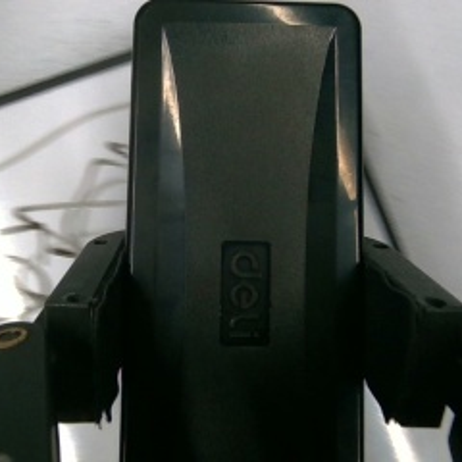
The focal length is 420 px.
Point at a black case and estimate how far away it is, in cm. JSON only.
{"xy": [241, 378], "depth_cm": 7.6}
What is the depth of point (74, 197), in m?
0.11
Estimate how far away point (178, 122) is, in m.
0.08
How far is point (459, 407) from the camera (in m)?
0.06
